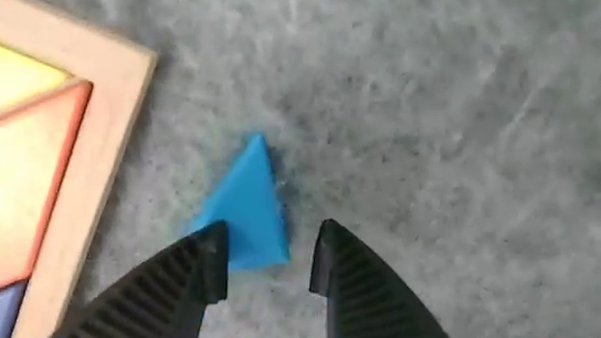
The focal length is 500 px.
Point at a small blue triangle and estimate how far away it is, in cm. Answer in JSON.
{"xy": [248, 206], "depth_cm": 11.6}
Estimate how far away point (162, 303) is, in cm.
9.5
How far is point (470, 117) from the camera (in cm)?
11.5
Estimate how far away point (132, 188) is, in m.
0.123
